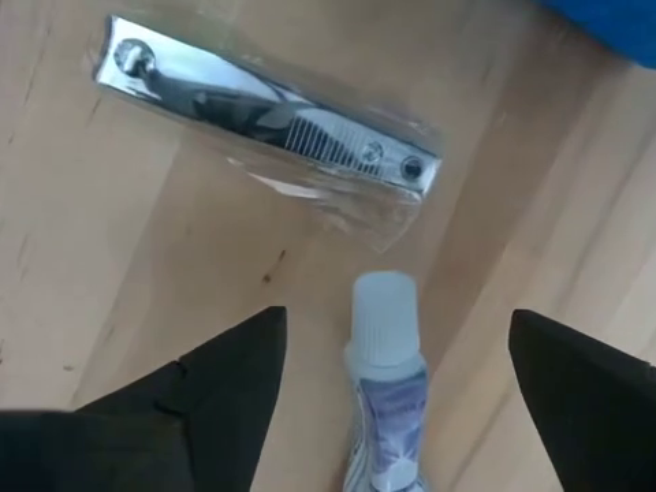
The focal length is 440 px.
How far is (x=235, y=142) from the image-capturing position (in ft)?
0.370

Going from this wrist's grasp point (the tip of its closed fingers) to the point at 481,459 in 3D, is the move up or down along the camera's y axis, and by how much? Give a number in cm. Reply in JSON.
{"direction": "down", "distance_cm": 5.2}

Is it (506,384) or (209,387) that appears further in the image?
(506,384)

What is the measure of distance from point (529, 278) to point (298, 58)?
9.0 centimetres

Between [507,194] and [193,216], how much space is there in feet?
0.284

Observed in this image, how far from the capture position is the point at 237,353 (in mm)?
79

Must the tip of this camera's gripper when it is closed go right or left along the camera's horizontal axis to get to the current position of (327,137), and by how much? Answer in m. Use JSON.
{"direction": "left", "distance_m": 0.020}

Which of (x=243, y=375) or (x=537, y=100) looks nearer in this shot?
(x=243, y=375)

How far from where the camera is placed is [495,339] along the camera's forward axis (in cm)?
13.3

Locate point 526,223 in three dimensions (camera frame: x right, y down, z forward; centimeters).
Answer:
(5.8, -0.7, 12.5)

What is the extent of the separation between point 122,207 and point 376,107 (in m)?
0.070

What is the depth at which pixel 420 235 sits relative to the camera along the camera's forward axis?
124 mm

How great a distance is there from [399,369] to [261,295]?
0.044 m

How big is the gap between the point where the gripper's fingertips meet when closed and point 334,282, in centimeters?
2.7

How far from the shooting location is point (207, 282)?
0.123 metres

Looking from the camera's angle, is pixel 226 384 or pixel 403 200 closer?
pixel 226 384

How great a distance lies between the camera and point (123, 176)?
11.5cm

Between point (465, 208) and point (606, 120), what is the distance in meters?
0.048

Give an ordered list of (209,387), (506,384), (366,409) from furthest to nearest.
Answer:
(506,384) > (366,409) > (209,387)

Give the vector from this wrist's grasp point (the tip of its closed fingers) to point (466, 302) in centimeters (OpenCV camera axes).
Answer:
(2.2, -0.3, 2.2)

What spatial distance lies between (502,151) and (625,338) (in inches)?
3.01

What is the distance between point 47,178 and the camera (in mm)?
114

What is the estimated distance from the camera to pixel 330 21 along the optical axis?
11.0 cm

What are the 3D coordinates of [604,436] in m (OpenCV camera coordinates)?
(0.045, 0.031, 0.067)

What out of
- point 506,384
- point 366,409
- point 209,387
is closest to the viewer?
point 209,387

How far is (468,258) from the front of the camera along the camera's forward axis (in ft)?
0.414

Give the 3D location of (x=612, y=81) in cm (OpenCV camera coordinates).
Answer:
(8.0, -4.6, 11.8)
